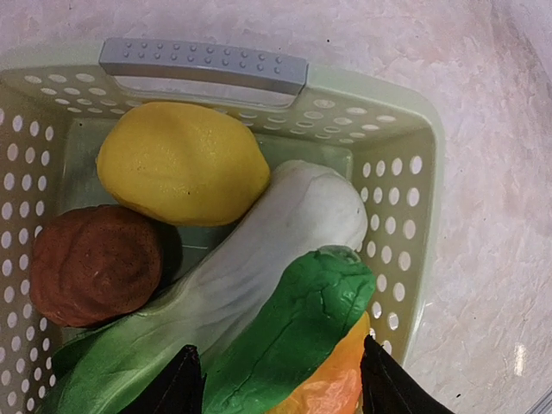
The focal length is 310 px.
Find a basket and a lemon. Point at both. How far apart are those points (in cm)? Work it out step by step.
Basket: at (64, 94), depth ≈ 11.9 cm
Lemon: at (183, 164), depth ≈ 12.0 cm
Difference in the image plane ≈ 7.8 cm
Depth difference = 12.0 - 11.9 = 0.1 cm
Distance = sqrt(difference in the image plane^2 + depth difference^2) = sqrt(7.8^2 + 0.1^2) = 7.8 cm
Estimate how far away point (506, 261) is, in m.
0.23
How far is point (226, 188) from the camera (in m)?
0.13
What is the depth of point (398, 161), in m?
0.14
